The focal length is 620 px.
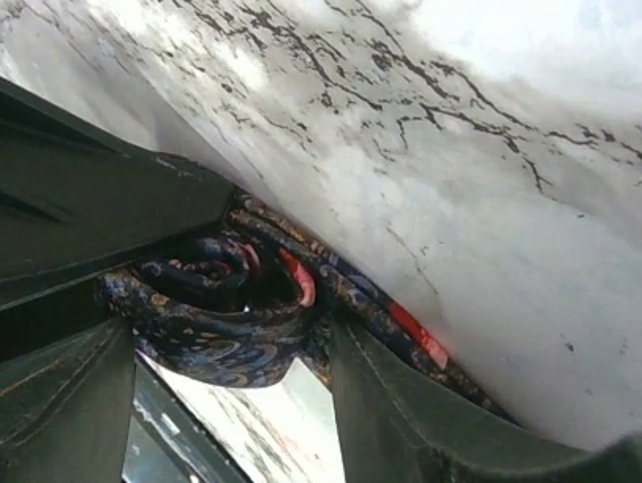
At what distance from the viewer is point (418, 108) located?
0.327 ft

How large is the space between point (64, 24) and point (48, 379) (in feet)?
0.374

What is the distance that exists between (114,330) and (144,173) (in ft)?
0.122

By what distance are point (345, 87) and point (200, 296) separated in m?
0.062

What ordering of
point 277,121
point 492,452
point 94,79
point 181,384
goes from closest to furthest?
1. point 492,452
2. point 277,121
3. point 94,79
4. point 181,384

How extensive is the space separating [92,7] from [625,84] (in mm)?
128

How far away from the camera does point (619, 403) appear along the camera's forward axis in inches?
4.20

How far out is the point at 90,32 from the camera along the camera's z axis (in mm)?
162

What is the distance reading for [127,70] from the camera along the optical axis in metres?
0.160

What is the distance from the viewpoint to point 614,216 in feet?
0.286

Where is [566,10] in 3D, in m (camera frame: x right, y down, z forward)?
(0.029, -0.027, 0.076)

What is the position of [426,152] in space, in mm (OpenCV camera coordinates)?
(17, -14, 104)

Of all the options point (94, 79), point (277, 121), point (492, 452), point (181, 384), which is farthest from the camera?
point (181, 384)

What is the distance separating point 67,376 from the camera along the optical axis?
0.101m

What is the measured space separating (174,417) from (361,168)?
12.22 inches

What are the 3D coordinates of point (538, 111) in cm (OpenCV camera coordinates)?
(2.9, -1.7, 8.6)

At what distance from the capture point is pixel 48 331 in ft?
0.511

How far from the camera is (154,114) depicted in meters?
0.163

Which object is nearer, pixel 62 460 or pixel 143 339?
pixel 62 460

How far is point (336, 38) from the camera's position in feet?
0.339

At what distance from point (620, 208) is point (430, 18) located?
1.42 inches

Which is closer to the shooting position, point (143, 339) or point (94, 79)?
point (143, 339)
